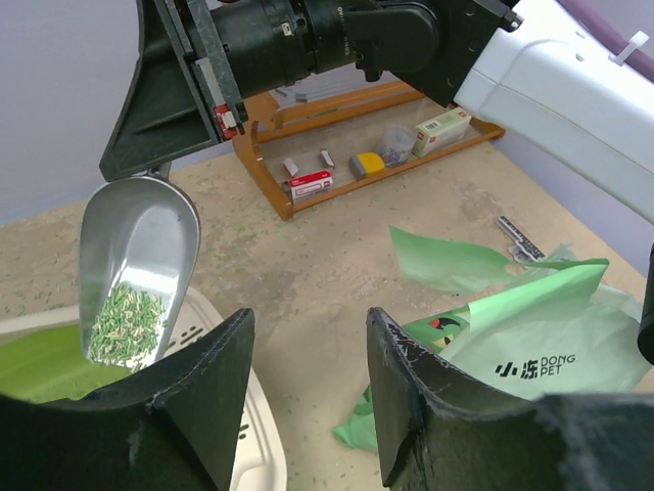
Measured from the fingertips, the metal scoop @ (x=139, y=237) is 194 millimeters away.
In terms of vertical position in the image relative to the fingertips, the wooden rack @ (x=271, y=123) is further up.
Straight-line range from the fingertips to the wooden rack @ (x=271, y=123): 412 millimeters.
